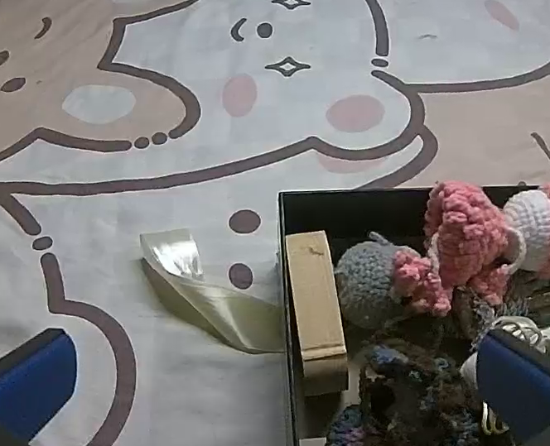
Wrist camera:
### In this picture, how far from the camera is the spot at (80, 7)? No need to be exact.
58 cm

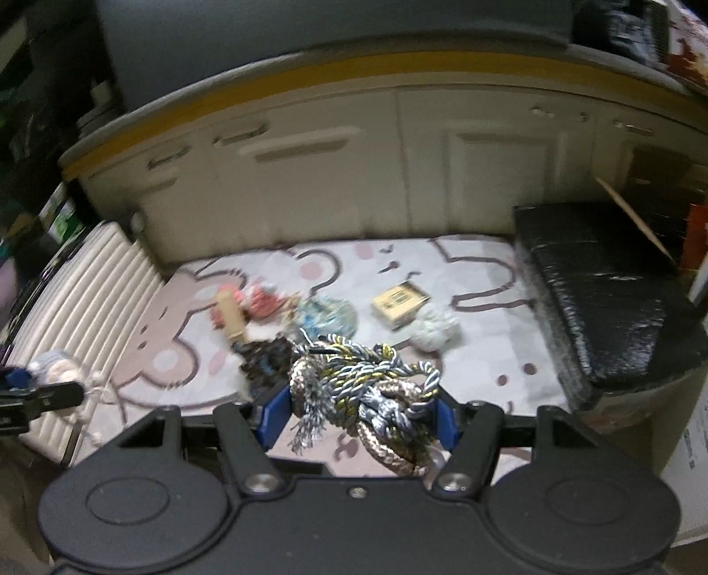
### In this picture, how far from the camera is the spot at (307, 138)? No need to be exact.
49 cm

